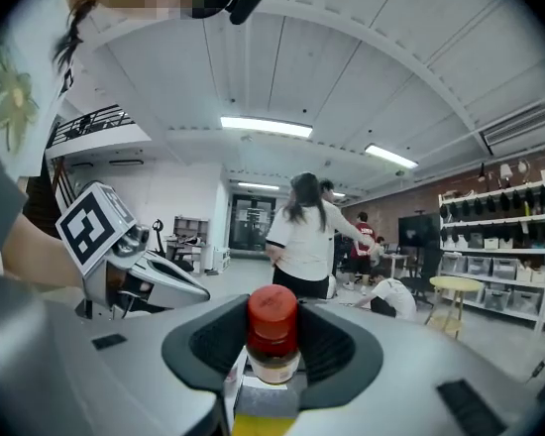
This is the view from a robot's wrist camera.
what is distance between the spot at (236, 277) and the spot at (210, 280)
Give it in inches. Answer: 25.5
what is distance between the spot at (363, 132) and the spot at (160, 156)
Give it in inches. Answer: 191.3
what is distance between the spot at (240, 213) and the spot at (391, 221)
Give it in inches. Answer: 194.4
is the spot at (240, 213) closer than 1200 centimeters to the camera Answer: Yes
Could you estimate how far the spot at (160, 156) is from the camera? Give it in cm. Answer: 340.6
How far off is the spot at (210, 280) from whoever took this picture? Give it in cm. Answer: 296.0
